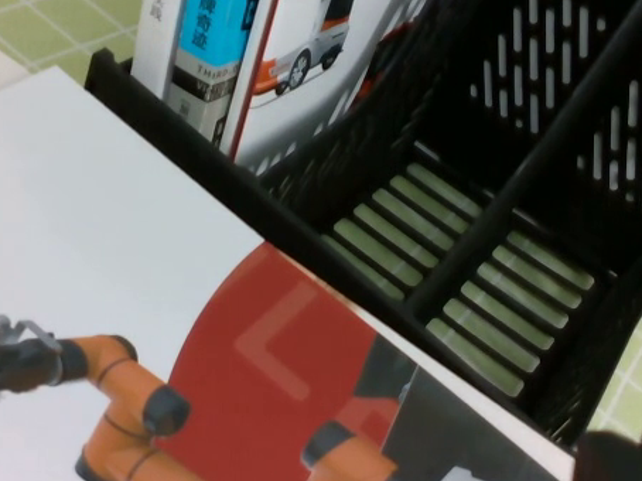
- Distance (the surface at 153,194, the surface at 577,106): 23.8cm.
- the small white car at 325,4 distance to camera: 38.8cm.
